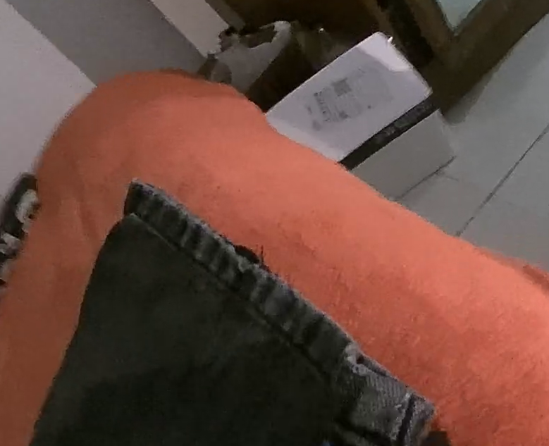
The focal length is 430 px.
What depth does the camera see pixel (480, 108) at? 0.850 metres
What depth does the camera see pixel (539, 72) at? 0.806 metres
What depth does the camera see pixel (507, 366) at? 0.132 metres
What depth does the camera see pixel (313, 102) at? 0.738 metres
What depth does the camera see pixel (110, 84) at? 0.806 metres
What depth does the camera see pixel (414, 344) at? 0.153 metres
